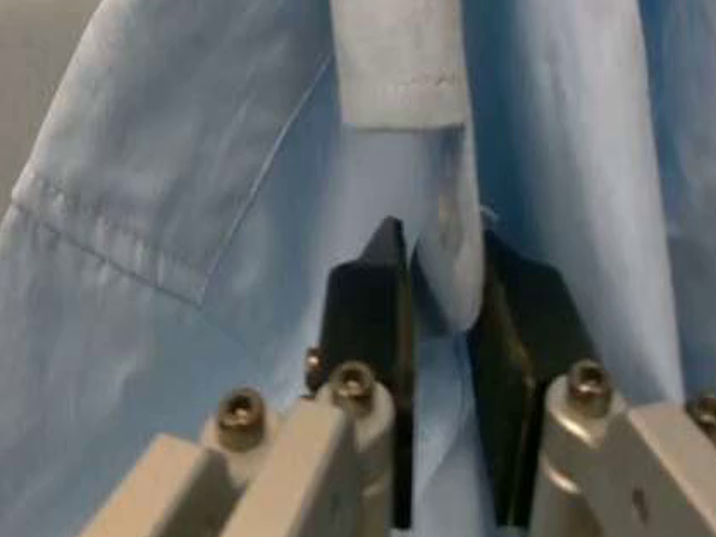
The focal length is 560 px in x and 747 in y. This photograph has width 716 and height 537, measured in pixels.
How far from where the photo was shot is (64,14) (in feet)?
1.518

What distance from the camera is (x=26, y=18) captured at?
0.453 meters

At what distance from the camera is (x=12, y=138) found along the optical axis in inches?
17.83

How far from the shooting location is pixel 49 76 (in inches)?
18.09
